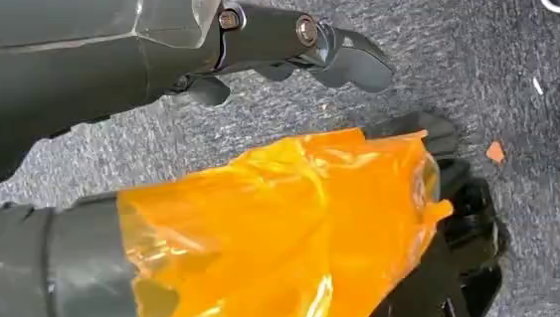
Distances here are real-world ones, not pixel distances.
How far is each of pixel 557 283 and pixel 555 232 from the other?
0.09 meters

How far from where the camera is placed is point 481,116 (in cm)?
63.1

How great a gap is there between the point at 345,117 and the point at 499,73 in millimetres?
235

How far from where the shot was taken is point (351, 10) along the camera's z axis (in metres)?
0.67

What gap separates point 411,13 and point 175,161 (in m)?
0.50

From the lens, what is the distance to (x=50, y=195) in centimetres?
98.7

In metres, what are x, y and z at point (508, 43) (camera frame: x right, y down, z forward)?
(0.321, -0.162, 0.601)

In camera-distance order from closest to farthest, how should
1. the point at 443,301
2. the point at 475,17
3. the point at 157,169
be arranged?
the point at 443,301
the point at 475,17
the point at 157,169

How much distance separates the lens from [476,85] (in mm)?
627

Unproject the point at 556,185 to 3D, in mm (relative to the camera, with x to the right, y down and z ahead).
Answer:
(406, 40, 614)

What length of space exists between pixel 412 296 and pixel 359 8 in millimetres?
555

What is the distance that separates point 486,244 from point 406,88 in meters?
0.45

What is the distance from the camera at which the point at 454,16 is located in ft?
2.04

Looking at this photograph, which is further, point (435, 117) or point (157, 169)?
point (157, 169)

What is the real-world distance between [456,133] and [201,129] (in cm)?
44.7

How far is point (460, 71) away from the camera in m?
0.63

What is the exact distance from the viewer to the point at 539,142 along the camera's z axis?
0.61m

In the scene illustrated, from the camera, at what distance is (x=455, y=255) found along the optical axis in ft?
0.78

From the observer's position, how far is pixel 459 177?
0.26 metres

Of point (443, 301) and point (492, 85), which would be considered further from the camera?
point (492, 85)

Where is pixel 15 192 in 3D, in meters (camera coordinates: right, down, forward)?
(-0.637, 0.082, 1.023)

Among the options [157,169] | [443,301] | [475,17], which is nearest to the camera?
[443,301]
